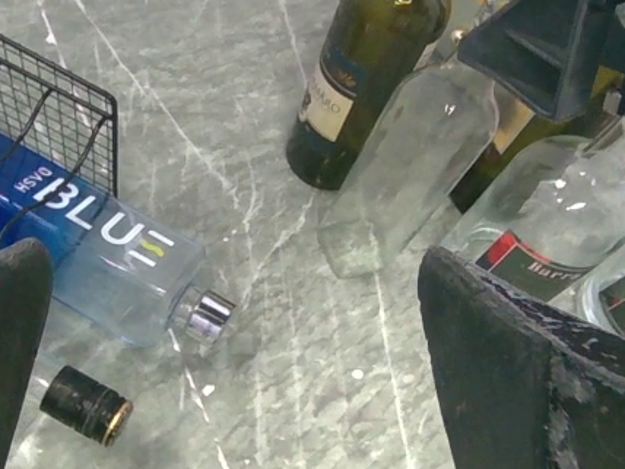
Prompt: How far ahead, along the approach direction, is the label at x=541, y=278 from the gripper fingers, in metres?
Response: about 0.146 metres

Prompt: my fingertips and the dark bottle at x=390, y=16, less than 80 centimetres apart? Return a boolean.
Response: true

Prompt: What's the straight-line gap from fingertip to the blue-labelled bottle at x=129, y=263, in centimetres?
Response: about 25.5 centimetres

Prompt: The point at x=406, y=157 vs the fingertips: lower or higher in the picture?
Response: higher

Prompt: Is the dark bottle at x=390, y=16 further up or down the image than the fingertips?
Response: up

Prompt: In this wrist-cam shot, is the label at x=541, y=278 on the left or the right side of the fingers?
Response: right

